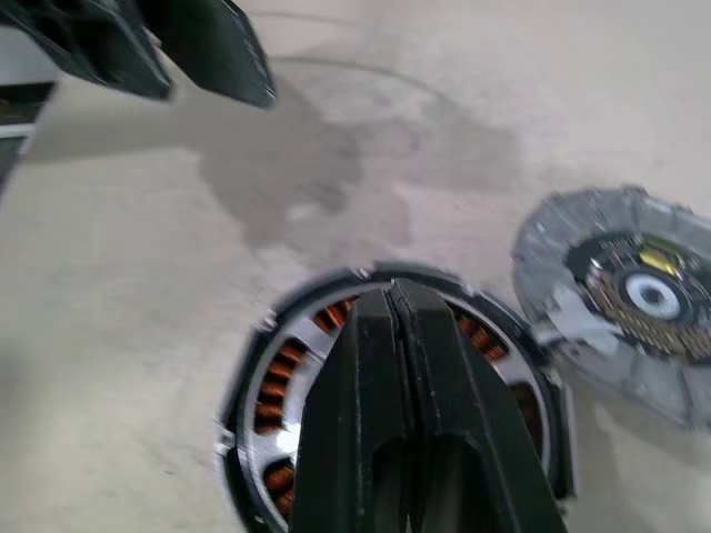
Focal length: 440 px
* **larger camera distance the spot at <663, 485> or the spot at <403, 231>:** the spot at <403, 231>
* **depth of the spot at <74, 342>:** 140 mm
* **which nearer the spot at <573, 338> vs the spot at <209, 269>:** the spot at <573, 338>
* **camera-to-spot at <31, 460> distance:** 119 mm
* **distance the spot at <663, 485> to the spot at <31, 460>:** 168 mm
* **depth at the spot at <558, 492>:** 106 mm
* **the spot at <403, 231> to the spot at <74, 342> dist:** 118 mm
